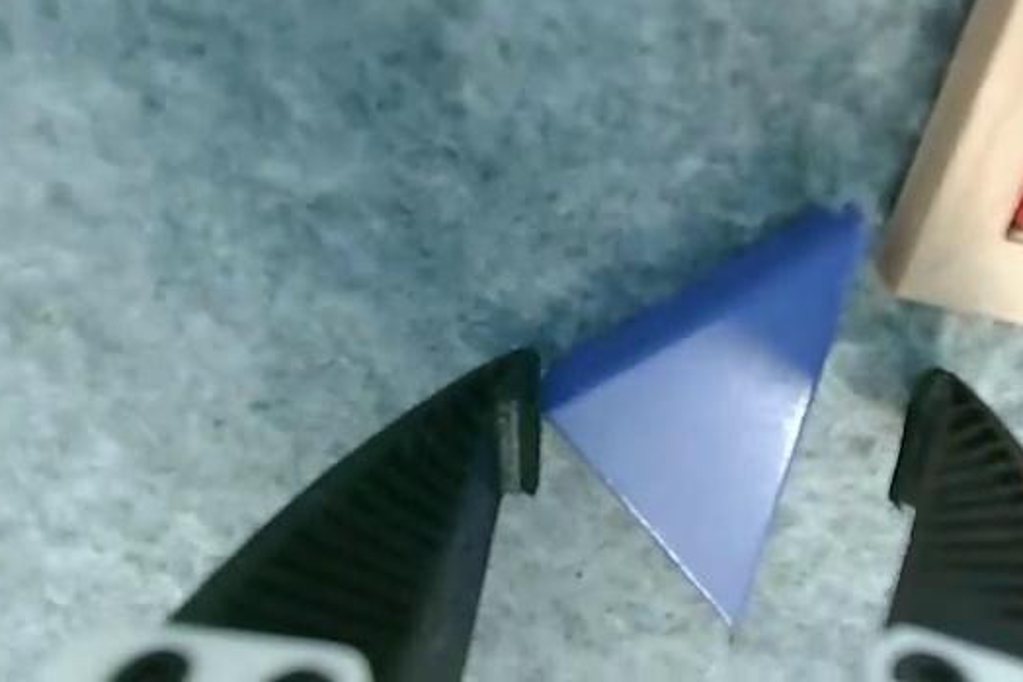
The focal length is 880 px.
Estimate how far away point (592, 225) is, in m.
0.110
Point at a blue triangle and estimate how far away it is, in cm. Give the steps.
Pixel: (686, 403)
Edges: (581, 345), (801, 419)
Size in the image = sqrt((801 - 581)^2 + (419 - 345)^2) = 232 px
Real size: about 3.0 cm
Depth = focal length * real size / size in the image = 880 * 3.0 / 232 = 11.4 cm
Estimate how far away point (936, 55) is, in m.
0.101
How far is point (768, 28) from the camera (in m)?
0.100
